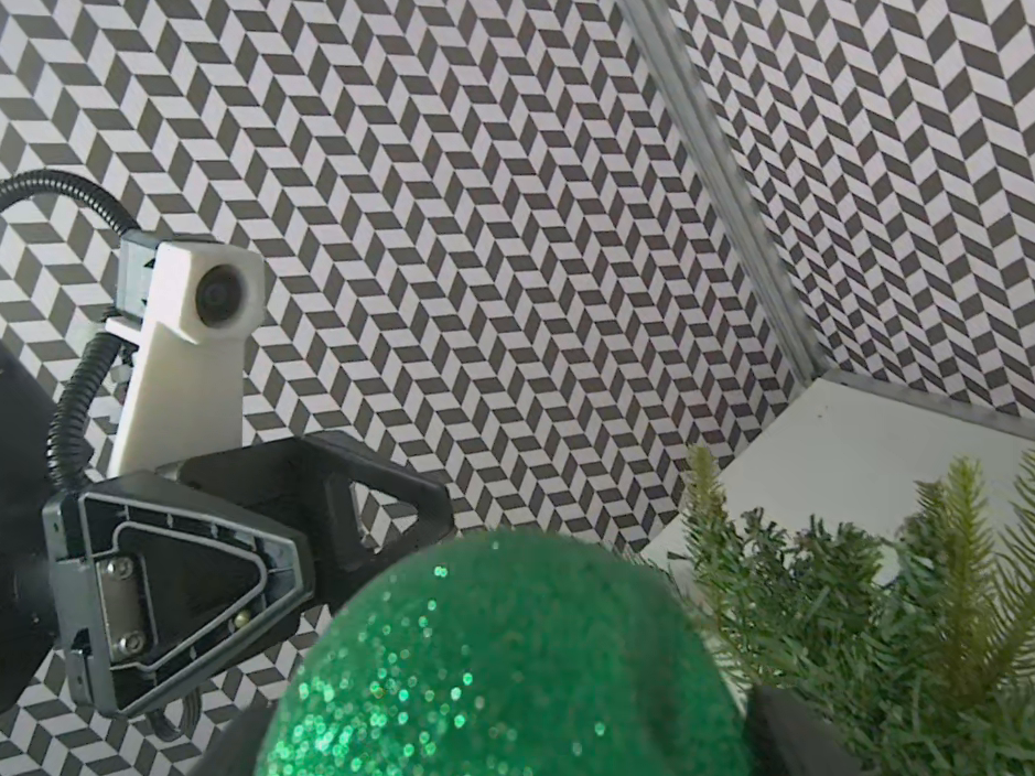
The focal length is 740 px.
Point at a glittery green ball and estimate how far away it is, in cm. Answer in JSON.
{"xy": [503, 768], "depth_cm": 6.7}
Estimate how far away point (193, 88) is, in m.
0.646
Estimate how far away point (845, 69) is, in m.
0.606
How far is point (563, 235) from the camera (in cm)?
79.9
